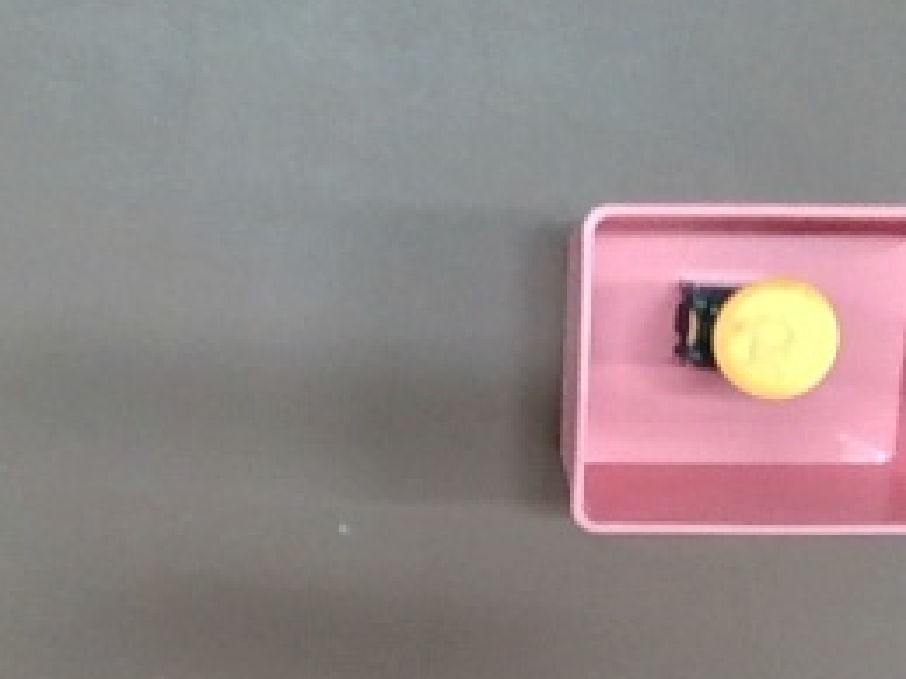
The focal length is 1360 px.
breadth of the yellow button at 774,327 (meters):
0.04
